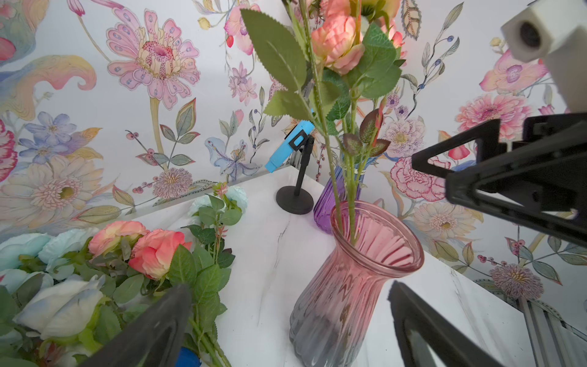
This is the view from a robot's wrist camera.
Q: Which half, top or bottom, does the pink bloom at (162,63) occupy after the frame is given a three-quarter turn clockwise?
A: bottom
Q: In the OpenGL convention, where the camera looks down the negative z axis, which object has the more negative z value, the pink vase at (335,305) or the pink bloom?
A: the pink bloom
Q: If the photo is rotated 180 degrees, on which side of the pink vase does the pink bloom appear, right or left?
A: right
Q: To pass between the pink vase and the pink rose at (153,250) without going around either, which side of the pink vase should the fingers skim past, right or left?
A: left
